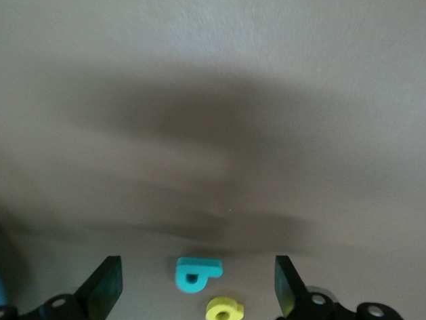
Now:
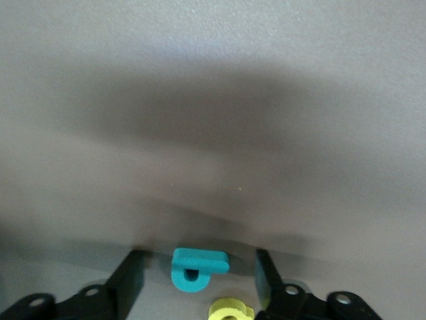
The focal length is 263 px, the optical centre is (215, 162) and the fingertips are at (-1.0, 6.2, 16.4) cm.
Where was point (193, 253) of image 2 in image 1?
[195, 262]
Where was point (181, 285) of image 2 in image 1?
[183, 287]
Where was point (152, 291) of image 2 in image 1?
[152, 286]
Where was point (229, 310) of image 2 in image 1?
[223, 307]
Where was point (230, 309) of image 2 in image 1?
[224, 305]
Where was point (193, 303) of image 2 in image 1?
[192, 301]
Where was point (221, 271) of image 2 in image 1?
[216, 275]
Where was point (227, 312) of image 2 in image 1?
[222, 308]
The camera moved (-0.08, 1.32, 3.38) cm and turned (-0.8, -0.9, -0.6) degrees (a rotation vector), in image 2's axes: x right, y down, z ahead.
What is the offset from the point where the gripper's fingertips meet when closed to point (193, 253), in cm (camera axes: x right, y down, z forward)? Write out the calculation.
In image 1: (195, 262)
Lens distortion: small
Corrected for the turn = (195, 262) rotated by (0.8, 0.9, 0.6) degrees = (198, 258)
Parallax in x = 198 - 193 = 5 px, too small to triangulate
Depth by eye ≈ 14.5 cm
Right of the camera = (x - centre x) · depth / focal length = (193 - 215) · 14.5 / 263 = -1.2 cm
Down from the camera = (y - centre y) · depth / focal length = (253 - 162) · 14.5 / 263 = 5.0 cm
From the fingertips = (right, down, depth) - fingertips = (-1.2, 5.0, 14.5) - (-1.0, 6.2, 16.4) = (-0.2, -1.2, -1.9) cm
Between the fingers? maybe
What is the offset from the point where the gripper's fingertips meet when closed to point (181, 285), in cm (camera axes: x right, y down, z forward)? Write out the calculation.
In image 1: (183, 287)
Lens distortion: small
Corrected for the turn = (183, 287) rotated by (0.8, 0.9, 0.6) degrees = (186, 282)
Parallax in x = 186 - 181 = 5 px, too small to triangulate
Depth by eye ≈ 14.8 cm
Right of the camera = (x - centre x) · depth / focal length = (181 - 215) · 14.8 / 263 = -1.9 cm
Down from the camera = (y - centre y) · depth / focal length = (285 - 162) · 14.8 / 263 = 6.9 cm
From the fingertips = (right, down, depth) - fingertips = (-1.9, 6.9, 14.8) - (-1.0, 6.2, 16.4) = (-0.9, 0.7, -1.6) cm
Between the fingers? yes
